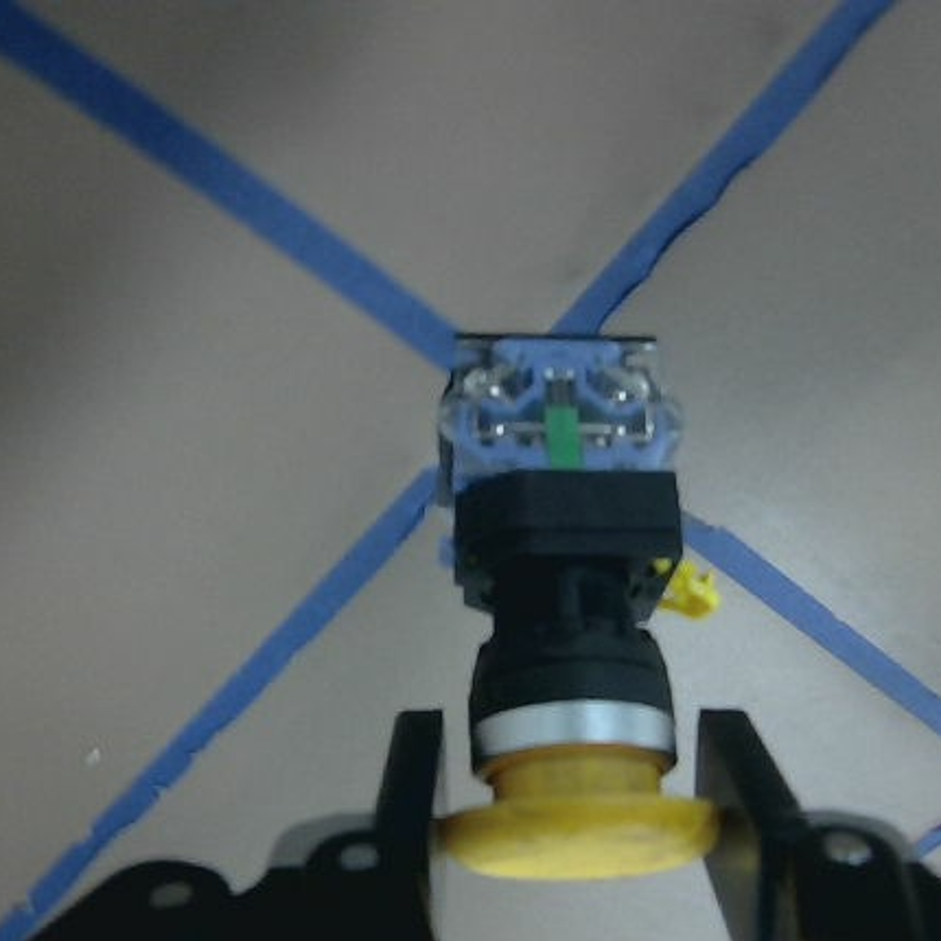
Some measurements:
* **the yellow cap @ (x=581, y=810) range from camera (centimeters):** 13.0
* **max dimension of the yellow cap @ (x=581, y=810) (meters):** 0.032
